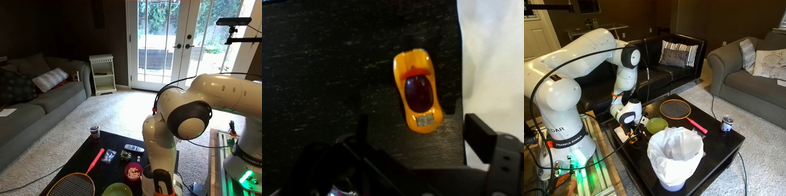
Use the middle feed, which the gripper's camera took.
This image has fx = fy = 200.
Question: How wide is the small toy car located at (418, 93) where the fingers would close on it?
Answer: Approx. 2.8cm

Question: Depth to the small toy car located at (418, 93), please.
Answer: Approx. 15.6cm

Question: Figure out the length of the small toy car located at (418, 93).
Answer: Approx. 7.0cm

